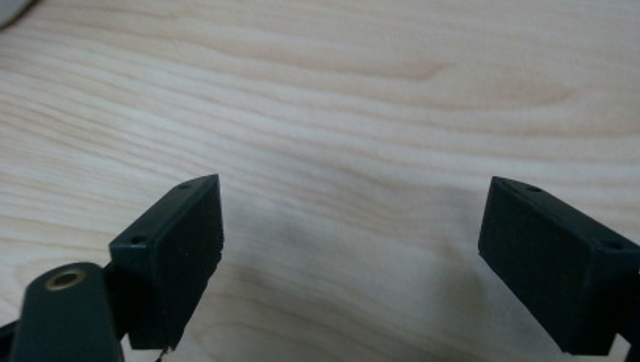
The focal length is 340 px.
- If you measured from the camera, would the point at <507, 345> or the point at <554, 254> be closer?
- The point at <554, 254>
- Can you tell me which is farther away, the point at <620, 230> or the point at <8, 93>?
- The point at <8, 93>
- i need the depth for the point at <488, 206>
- 9.3 centimeters
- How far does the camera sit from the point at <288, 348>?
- 10.4 centimeters
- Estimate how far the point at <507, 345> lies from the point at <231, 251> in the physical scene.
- 9.2 centimeters
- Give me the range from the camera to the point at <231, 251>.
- 11.9 centimeters
